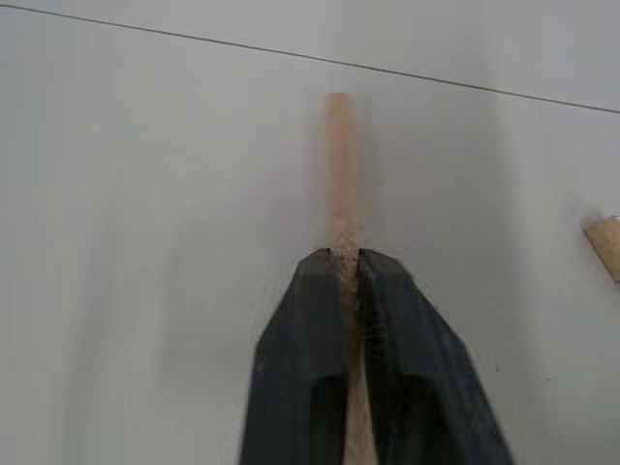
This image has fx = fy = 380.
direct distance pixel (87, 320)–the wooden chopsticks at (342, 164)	8 cm
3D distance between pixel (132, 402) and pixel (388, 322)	7 cm
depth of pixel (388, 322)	7 cm
